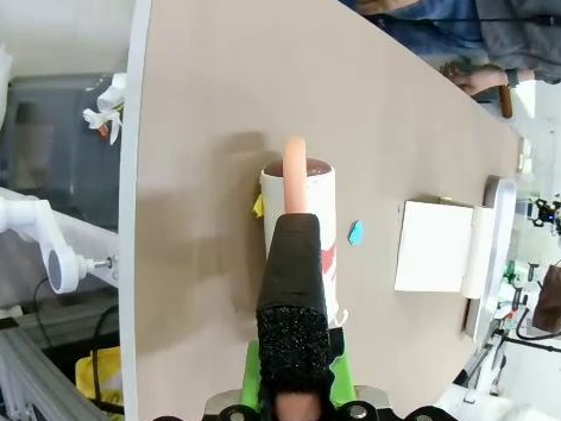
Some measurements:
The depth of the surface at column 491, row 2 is 60.2 centimetres.
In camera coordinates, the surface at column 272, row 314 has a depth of 11.5 centimetres.
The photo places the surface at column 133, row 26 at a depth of 19.5 centimetres.
